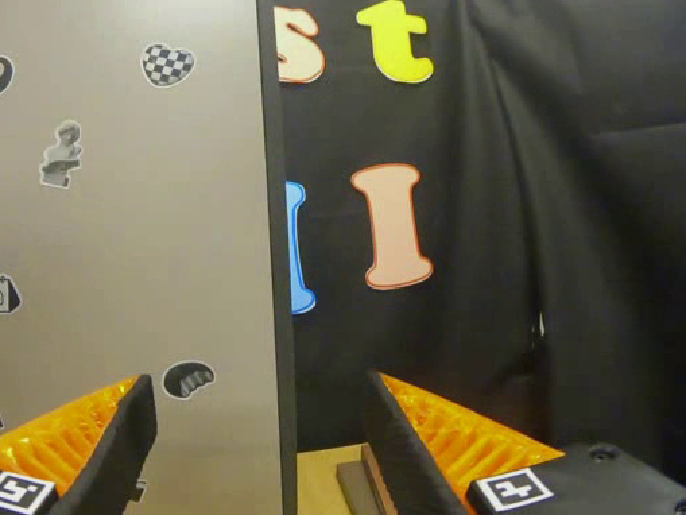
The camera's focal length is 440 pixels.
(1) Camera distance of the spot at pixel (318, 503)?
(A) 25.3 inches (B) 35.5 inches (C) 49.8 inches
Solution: A
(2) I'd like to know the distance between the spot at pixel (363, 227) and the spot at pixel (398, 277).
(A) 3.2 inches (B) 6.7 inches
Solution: B
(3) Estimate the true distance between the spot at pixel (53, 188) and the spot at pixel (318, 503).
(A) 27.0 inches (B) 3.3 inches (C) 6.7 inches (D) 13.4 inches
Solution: A
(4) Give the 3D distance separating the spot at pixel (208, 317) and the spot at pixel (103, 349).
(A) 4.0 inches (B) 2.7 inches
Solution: A
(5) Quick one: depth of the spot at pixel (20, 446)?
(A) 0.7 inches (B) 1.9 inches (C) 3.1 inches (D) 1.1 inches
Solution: C
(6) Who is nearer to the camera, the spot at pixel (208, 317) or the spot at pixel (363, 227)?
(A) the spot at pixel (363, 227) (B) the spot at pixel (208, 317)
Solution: B
